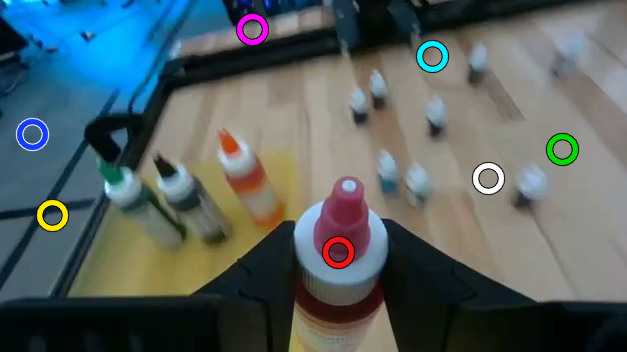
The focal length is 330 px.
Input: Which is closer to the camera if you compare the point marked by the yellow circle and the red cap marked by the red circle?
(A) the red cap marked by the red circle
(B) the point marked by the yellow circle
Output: (A) the red cap marked by the red circle
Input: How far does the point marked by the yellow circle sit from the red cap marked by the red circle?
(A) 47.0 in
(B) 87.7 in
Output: (B) 87.7 in
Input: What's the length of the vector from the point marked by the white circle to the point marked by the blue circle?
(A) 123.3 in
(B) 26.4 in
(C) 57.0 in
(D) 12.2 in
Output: (A) 123.3 in
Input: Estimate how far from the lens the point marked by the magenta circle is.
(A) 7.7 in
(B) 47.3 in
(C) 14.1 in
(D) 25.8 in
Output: (D) 25.8 in
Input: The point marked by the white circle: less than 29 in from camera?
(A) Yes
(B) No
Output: (A) Yes
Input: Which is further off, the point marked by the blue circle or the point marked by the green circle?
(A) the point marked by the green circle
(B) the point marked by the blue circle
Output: (B) the point marked by the blue circle
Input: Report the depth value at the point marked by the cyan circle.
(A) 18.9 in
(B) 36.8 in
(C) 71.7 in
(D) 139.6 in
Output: (A) 18.9 in
